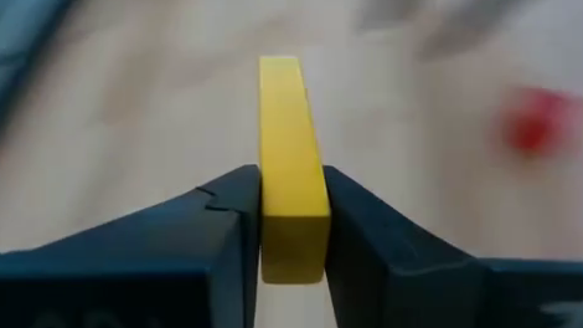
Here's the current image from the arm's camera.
Edge to edge, how wide is the yellow bar?
1. 32 millimetres
2. 15 millimetres
Answer: 2. 15 millimetres
Give me the depth of the yellow bar.
1. 53 millimetres
2. 87 millimetres
Answer: 2. 87 millimetres
